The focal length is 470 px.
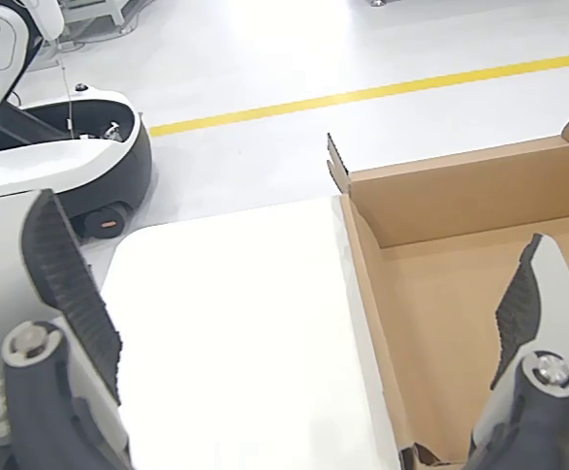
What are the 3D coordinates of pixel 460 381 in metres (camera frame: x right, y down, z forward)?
(0.119, 0.098, 0.312)

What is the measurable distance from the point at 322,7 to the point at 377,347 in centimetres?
304.4

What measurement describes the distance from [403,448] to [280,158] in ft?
5.40

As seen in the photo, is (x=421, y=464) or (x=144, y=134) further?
(x=144, y=134)

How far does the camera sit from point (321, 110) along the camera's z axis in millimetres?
2008

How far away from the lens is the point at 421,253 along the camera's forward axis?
1.325 feet

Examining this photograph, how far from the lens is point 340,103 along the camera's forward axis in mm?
2027

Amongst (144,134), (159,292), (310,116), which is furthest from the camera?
(310,116)

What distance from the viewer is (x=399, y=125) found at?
183.2 centimetres

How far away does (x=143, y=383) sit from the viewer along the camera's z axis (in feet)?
1.19

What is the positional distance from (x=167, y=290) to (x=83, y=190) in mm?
1176

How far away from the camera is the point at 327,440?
1.036 feet

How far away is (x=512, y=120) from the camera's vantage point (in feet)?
5.62

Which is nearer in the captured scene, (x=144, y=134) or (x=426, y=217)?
(x=426, y=217)

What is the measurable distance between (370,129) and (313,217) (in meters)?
1.46

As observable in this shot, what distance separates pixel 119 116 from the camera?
5.459ft

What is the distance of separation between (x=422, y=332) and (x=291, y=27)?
2757 millimetres

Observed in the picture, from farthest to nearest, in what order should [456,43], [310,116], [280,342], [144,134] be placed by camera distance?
[456,43]
[310,116]
[144,134]
[280,342]

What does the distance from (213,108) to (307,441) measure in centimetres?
205.4

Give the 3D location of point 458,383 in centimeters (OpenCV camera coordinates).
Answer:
(11.7, 9.9, 31.1)

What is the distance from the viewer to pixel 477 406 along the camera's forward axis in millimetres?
298

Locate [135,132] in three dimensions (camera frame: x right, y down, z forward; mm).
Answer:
(-509, -350, 1570)
